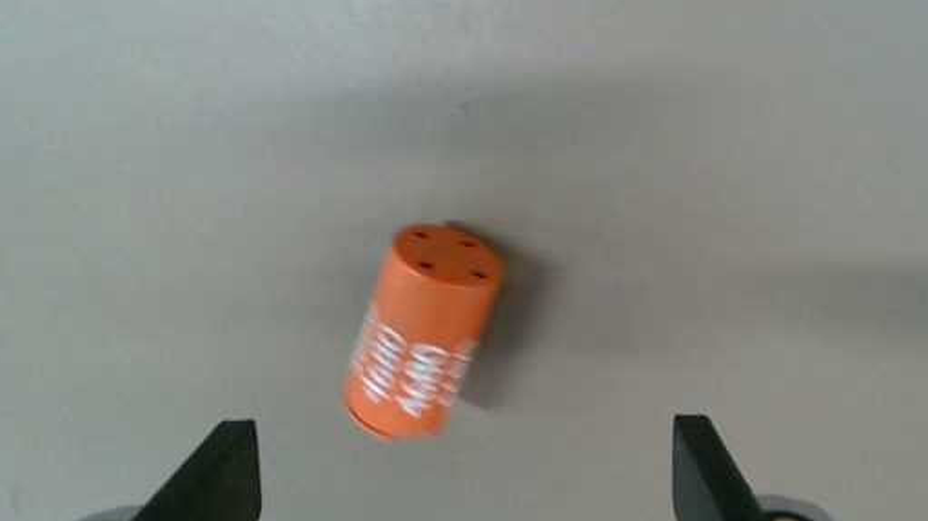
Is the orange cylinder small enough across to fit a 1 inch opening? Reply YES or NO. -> NO.
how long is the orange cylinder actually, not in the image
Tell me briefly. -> From one end to the other, the orange cylinder is roughly 3.5 inches.
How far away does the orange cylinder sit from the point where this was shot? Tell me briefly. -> Seen from the camera, the orange cylinder lies at a depth of 10.2 inches.
